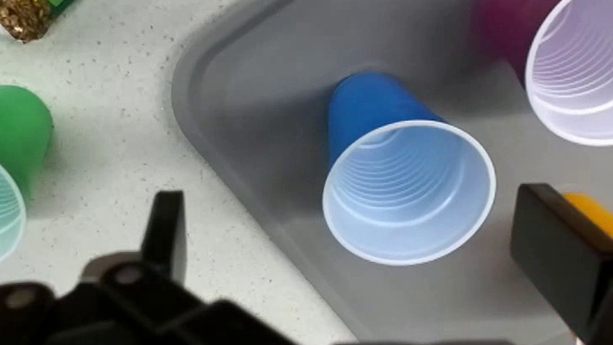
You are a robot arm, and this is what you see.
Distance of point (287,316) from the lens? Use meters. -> 0.538 m
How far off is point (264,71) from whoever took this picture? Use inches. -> 16.7 in
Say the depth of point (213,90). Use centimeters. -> 42.6 cm
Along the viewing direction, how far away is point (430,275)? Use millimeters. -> 523 mm
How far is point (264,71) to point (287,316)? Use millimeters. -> 227 mm
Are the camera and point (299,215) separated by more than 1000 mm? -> no
